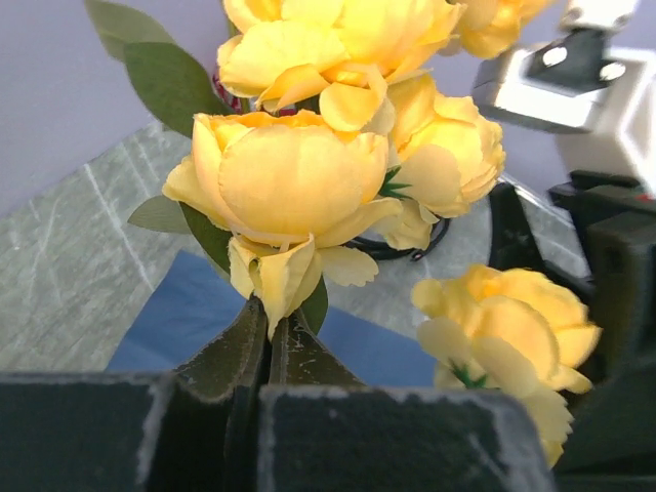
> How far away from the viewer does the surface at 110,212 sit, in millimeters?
445
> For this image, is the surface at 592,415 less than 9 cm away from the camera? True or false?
False
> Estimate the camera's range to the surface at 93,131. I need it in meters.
0.459
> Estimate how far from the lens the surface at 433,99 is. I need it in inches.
5.1
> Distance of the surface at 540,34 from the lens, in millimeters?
456
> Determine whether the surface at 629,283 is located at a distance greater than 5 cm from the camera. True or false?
True
